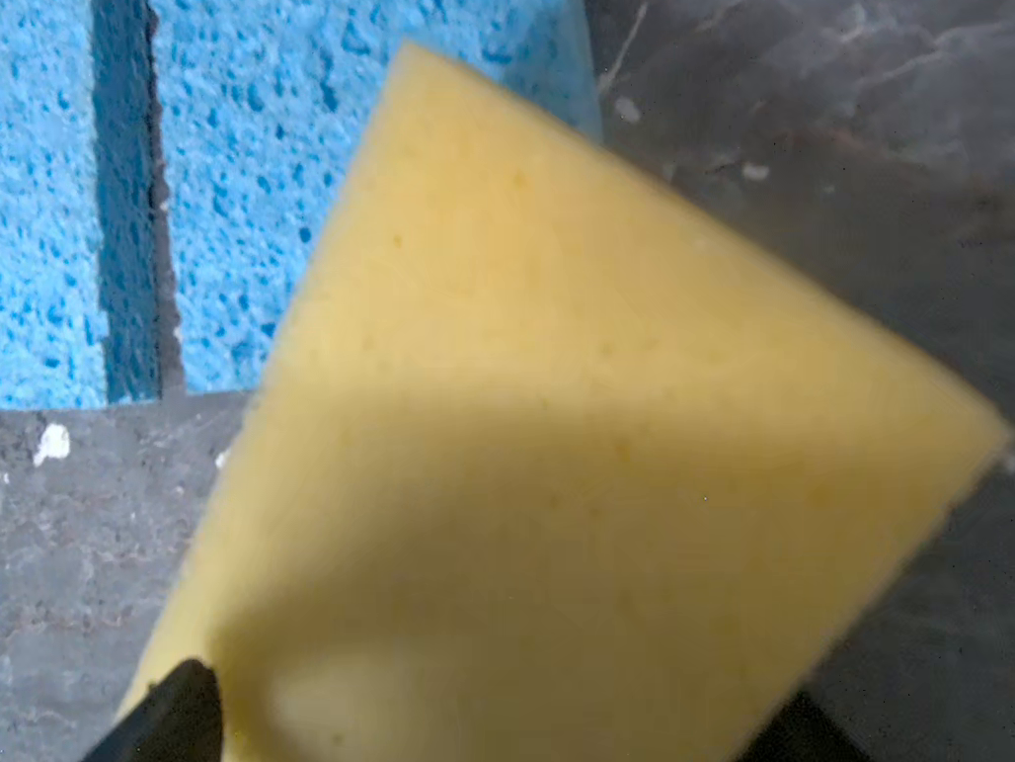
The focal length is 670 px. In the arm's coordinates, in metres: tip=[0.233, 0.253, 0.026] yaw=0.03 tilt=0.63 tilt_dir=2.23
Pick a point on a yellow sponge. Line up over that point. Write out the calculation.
Yellow sponge: at (546, 387)
Where the gripper would land: (468, 694)
Offset right in the picture ~ 0.017 m
Offset up in the picture ~ 0.042 m
Picture right, in the arm's axes = (cos(yaw), sin(yaw)) = (cos(0.03), sin(0.03)) = (1.000, 0.030)
Picture up, in the arm's axes = (-sin(yaw), cos(yaw)) = (-0.030, 1.000)
Move = offset right * picture right + offset up * picture up = 0.017 * (1.000, 0.030) + 0.042 * (-0.030, 1.000) = (0.016, 0.043) m
Goal = tip + move = (0.233, 0.253) + (0.016, 0.043) = (0.249, 0.296) m
Length of the move = sqrt(0.016**2 + 0.043**2) = 0.046 m
Lined up before moving (within 0.02 m)? 0.046 >= 0.02, so no
